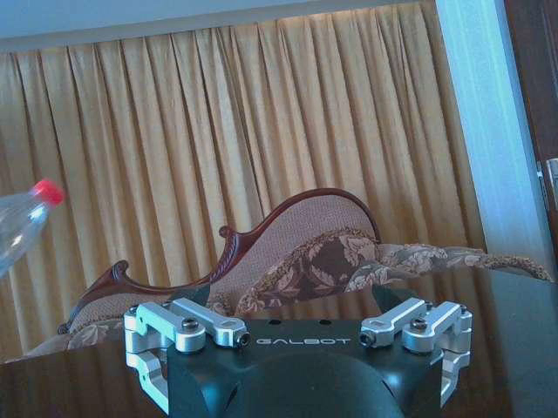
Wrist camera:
Q: Tell me the distance from the viewpoint to the surface at <445, 183>.
A: ~2.50 metres
Q: Tell me the distance from the viewpoint to the surface at <33, 212>.
A: ~0.39 metres
Q: Tell me the distance from the viewpoint to the surface at <487, 178>.
A: ~1.95 metres
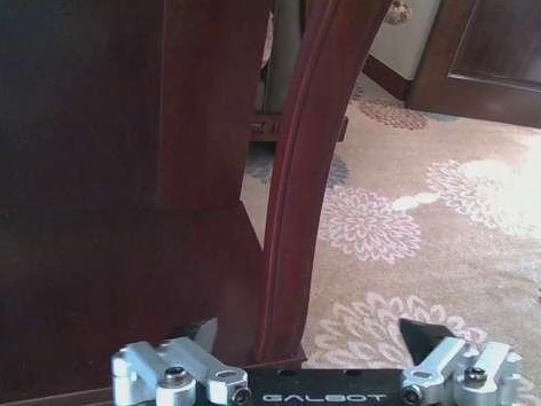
Q: Tell me the distance from the viewpoint to the surface at <55, 395>.
A: ~0.51 metres
Q: Tell me the distance from the viewpoint to the surface at <39, 377>.
A: ~0.52 metres
Q: Tell me the distance from the viewpoint to the surface at <21, 157>.
A: ~0.70 metres
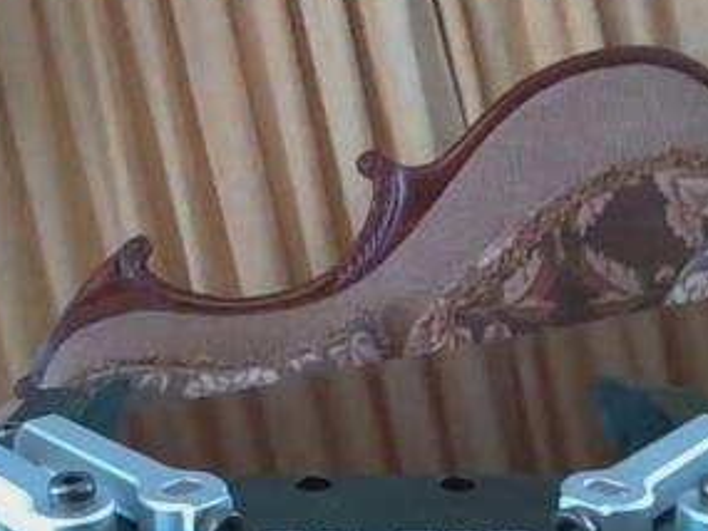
Q: Tell me the distance from the viewpoint to the surface at <423, 75>.
A: ~2.56 metres
Q: Tell me the distance from the viewpoint to the surface at <495, 182>.
A: ~2.07 metres
Q: Tell me the distance from the viewpoint to the surface at <135, 224>.
A: ~2.68 metres
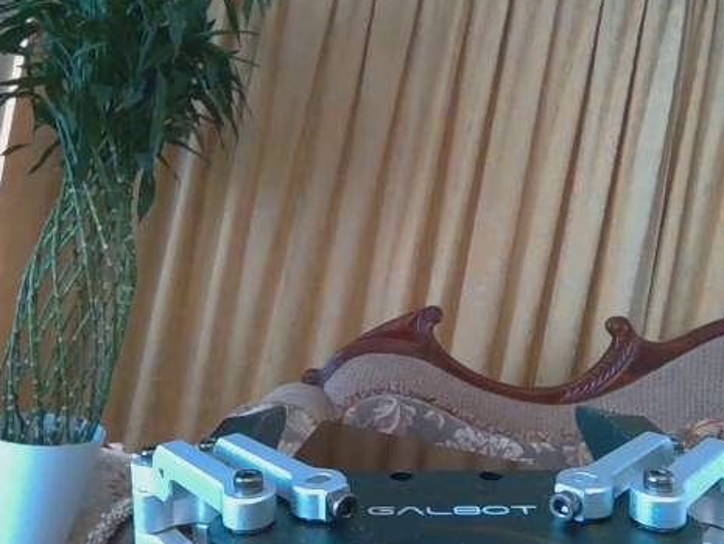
Q: Tell me the distance from the viewpoint to the surface at <615, 131>.
A: ~2.26 metres
Q: Tell me the distance from the viewpoint to the surface at <212, 242>.
A: ~2.45 metres
Q: Tell me the distance from the viewpoint to the surface at <259, 357>.
A: ~2.45 metres
